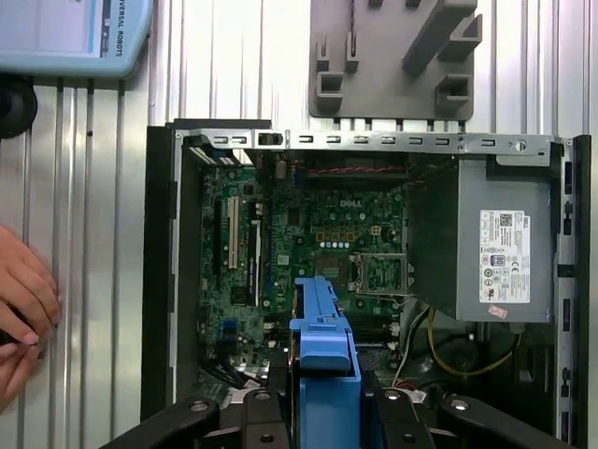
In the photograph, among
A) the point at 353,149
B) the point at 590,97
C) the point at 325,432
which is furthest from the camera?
the point at 590,97

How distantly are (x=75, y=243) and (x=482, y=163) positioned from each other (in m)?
0.477

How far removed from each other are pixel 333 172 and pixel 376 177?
1.43 inches

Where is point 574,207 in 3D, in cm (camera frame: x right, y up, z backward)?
(22.7, 1.8, -30.0)

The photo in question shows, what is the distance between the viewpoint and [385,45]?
467 millimetres

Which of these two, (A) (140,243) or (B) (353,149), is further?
(A) (140,243)

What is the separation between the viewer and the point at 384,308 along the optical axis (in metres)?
0.449

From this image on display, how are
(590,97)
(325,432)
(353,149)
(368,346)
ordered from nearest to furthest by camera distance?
(325,432) < (353,149) < (368,346) < (590,97)

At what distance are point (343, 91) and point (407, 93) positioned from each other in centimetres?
8.2

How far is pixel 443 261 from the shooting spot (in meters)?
0.340

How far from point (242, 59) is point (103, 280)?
1.101ft

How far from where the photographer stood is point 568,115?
0.471 metres

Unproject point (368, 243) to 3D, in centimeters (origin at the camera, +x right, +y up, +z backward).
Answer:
(8.7, -1.8, -45.0)

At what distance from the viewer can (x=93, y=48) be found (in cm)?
44.4

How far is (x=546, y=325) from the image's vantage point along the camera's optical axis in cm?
31.1

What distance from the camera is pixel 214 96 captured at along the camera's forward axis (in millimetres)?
476

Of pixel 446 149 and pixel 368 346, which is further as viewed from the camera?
pixel 368 346

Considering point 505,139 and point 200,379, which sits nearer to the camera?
point 505,139

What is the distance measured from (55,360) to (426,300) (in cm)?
46.3

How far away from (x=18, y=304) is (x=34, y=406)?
148 millimetres

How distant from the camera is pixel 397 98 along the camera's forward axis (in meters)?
0.467

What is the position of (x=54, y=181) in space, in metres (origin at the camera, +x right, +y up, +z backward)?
(-0.314, 0.061, -0.476)

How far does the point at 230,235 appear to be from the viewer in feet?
1.440
